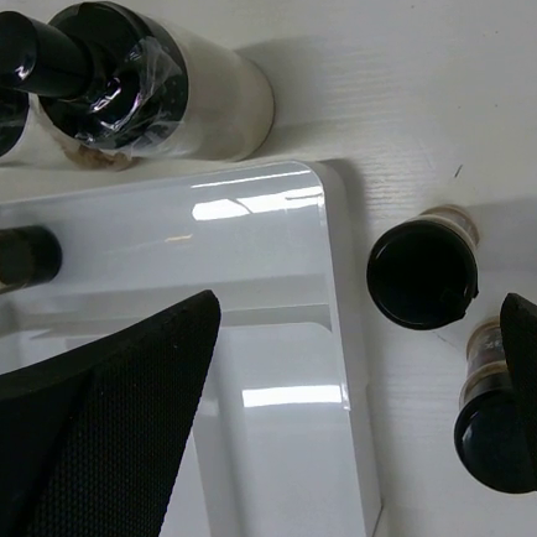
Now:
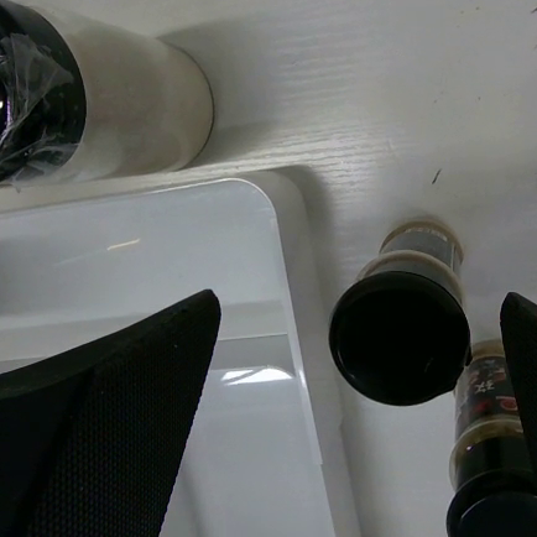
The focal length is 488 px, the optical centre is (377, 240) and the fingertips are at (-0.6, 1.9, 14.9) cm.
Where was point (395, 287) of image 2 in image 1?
[422, 232]
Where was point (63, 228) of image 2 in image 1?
[141, 206]
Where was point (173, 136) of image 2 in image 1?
[240, 131]
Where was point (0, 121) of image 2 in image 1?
[131, 100]
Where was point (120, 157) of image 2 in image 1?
[201, 141]
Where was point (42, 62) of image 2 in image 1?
[164, 58]
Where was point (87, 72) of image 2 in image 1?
[190, 69]
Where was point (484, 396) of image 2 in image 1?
[492, 350]
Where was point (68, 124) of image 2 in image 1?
[175, 105]
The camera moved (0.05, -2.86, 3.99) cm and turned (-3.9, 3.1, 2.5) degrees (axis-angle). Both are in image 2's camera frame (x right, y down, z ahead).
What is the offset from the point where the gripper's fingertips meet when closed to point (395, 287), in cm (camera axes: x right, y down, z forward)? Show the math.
In image 1: (422, 232)
Lens distortion: small
With the camera's turn undone = (422, 232) rotated by (3.9, -3.1, -2.5) degrees = (394, 197)
Parallax in y = 197 - 287 = -90 px
Pixels from centre = 197 - 240 = -43 px
Depth = (focal length * move down - pixels from centre * move ahead) / parallax = (488 * (-2.86) - (-43) * 3.99) / (-90) = (-1395.68 - (-171.57)) / (-90) = -1224.11 / (-90) = 13.6 cm
Right of the camera = (x - centre x) * depth / focal length = (395 - 377) * 13.6 / 488 = 0.5 cm
Down from the camera = (y - centre y) * depth / focal length = (287 - 240) * 13.6 / 488 = 1.3 cm
Offset = (right, down, depth) - fingertips = (0.5, 1.3, 13.6) - (-0.6, 1.9, 14.9) = (1.1, -0.6, -1.3) cm
Would closing now pinch that exact spot? maybe
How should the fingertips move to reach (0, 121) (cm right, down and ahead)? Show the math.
In image 1: (131, 100)
Lens distortion: small
With the camera's turn undone = (131, 100) rotated by (3.9, -3.1, -2.5) degrees = (84, 71)
Parallax in x = 84 - 0 = 84 px
Pixels from centre = 84 - 377 = -293 px
Depth = (focal length * move right - pixels from centre * move ahead) / parallax = (488 * 0.05 - (-293) * 3.99) / 84 = (24.4 - (-1169.07)) / 84 = 1193.47 / 84 = 14.2 cm
Right of the camera = (x - centre x) * depth / focal length = (0 - 377) * 14.2 / 488 = -11.0 cm
Down from the camera = (y - centre y) * depth / focal length = (121 - 240) * 14.2 / 488 = -3.5 cm
Offset = (right, down, depth) - fingertips = (-11.0, -3.5, 14.2) - (-0.6, 1.9, 14.9) = (-10.4, -5.4, -0.7) cm
Would closing now pinch that exact spot? no
